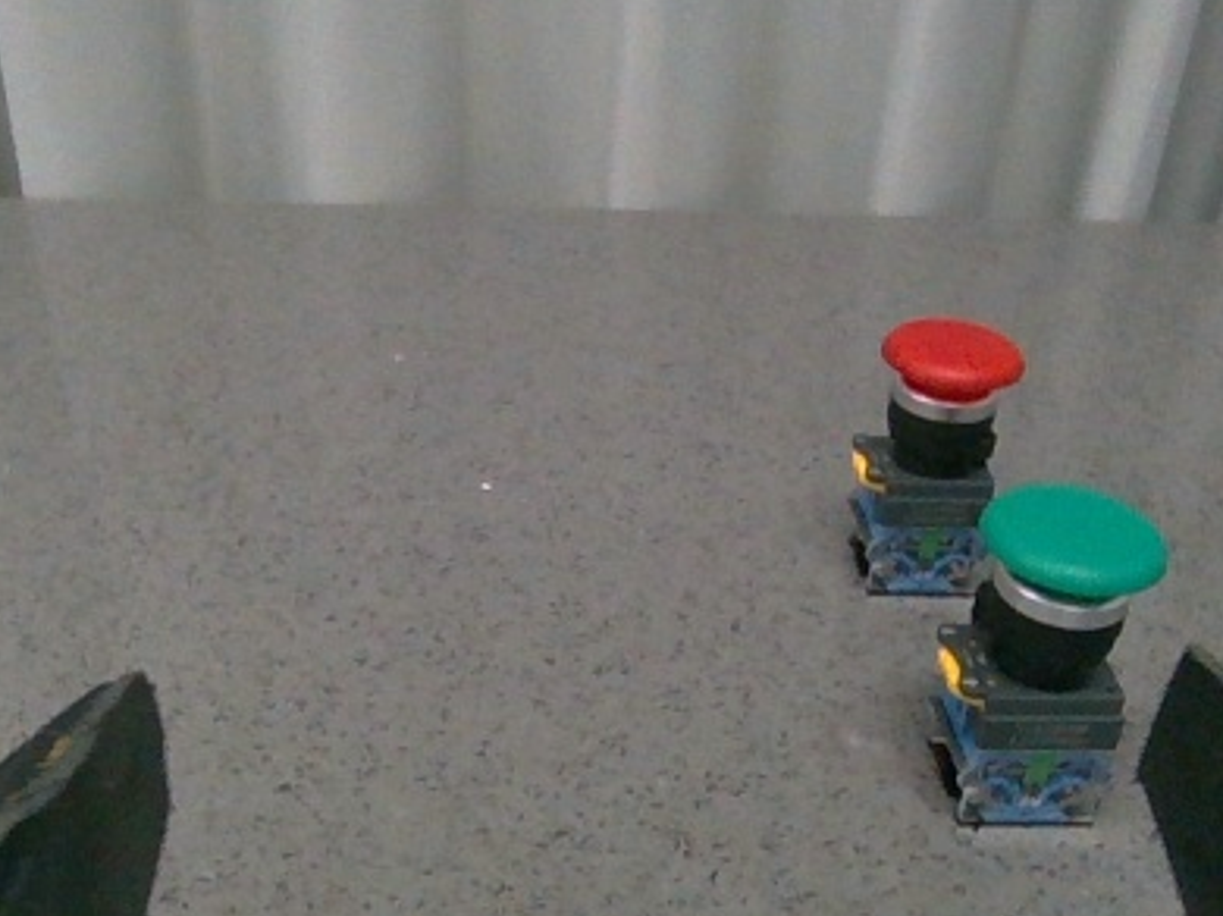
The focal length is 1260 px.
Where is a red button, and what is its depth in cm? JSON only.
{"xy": [945, 359], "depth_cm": 33.6}
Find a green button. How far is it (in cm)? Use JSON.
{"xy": [1070, 541], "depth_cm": 26.1}
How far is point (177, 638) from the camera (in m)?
0.348
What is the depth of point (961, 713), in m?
0.285
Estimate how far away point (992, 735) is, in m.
0.276
